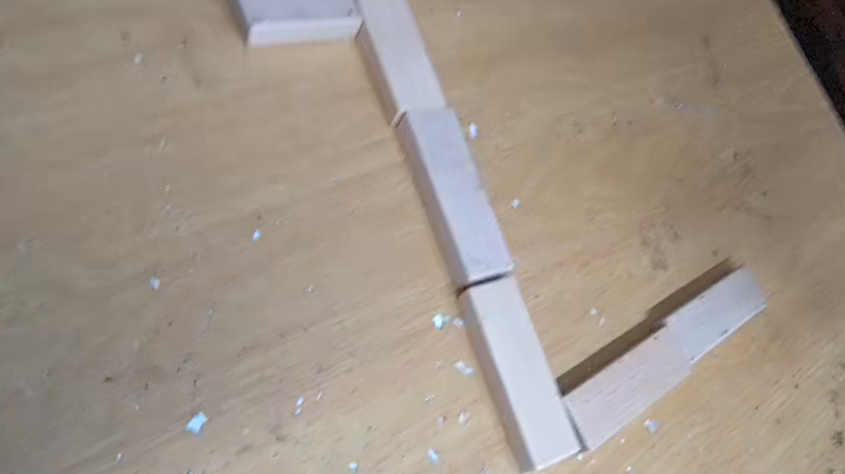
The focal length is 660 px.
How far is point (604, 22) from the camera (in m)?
0.461
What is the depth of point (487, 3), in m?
0.412
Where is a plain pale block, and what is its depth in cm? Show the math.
Pixel: (474, 247)
Opposite edges: (423, 111), (485, 279)
Apparent size = √((485 - 423)² + (279 - 111)²) = 179 px
Actual size ≈ 9.1 cm
Depth = focal length · actual size / apparent size = 660 · 9.1 / 179 = 33.6 cm
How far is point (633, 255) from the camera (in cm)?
40.7
